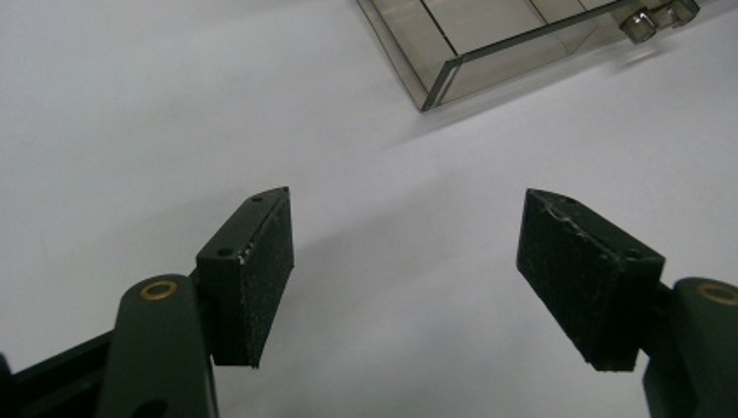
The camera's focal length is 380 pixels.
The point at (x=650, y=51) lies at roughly 17.6 centimeters from the camera.
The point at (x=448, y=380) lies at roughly 11.8 centimeters from the camera.
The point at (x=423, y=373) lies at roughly 11.7 centimeters from the camera.
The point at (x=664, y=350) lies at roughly 6.3 centimeters from the camera.
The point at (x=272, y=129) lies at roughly 14.0 centimeters from the camera.
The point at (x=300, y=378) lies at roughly 11.3 centimeters from the camera.
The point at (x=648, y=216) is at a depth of 14.5 centimeters.
